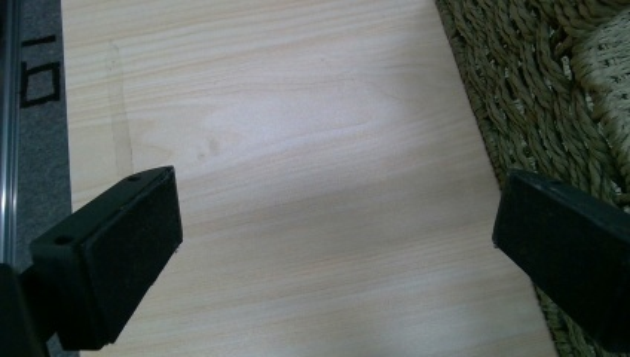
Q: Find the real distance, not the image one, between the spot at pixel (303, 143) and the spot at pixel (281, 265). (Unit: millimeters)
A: About 68 mm, straight-line.
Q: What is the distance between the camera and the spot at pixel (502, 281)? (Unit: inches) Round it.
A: Its depth is about 7 in.
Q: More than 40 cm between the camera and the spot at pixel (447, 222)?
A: Nope
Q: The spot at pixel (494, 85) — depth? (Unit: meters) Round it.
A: The spot at pixel (494, 85) sits about 0.16 m away.
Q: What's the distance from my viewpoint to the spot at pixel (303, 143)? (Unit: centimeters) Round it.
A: Its depth is about 18 cm.
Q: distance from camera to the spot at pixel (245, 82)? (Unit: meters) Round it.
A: The spot at pixel (245, 82) sits about 0.19 m away.
